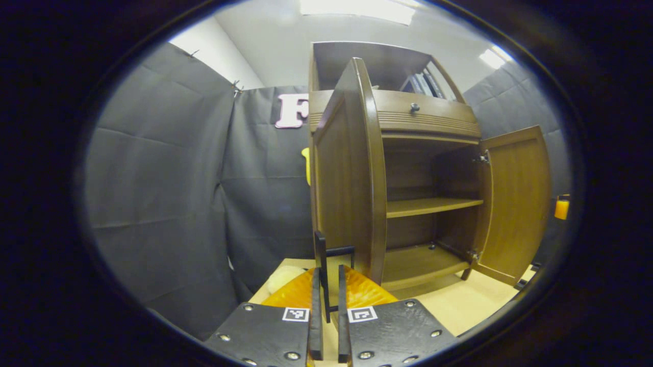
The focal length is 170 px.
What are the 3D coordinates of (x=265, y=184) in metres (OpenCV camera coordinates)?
(-0.416, -0.016, 1.069)

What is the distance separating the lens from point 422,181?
77.1cm

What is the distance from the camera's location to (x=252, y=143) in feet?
3.64

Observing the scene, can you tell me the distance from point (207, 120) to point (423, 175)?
57.22 inches

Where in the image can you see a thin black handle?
[322,266]

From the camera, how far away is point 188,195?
66.1 centimetres

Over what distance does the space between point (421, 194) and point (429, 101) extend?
55.0cm

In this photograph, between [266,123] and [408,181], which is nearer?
[408,181]

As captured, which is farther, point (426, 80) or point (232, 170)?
point (232, 170)

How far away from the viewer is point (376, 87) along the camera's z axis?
0.73 m

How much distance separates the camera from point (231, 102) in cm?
112.7

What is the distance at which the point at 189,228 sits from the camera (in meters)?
0.61

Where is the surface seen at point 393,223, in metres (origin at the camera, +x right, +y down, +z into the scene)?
(0.342, 0.214, 0.759)

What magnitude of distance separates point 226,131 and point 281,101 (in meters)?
0.57

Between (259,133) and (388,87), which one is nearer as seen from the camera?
(388,87)

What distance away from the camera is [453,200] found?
47.6 cm

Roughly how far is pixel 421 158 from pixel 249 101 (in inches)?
58.70

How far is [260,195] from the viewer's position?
41.28 inches
